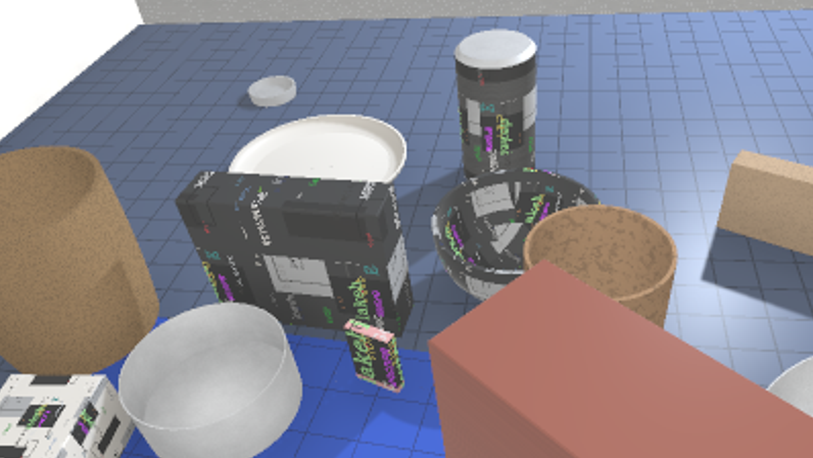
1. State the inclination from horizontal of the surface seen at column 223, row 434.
approx. 90°
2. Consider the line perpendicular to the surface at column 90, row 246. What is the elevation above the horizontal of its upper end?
approx. 1°
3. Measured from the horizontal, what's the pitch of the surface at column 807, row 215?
approx. 90°
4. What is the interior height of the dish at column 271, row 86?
approx. 0.9 cm
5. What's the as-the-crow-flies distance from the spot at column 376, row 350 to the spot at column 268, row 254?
approx. 10.3 cm
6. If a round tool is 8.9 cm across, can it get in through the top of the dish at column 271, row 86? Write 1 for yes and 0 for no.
0
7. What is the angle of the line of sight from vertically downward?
approx. 53°
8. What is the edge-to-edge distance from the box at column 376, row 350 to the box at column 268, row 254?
approx. 3.3 cm
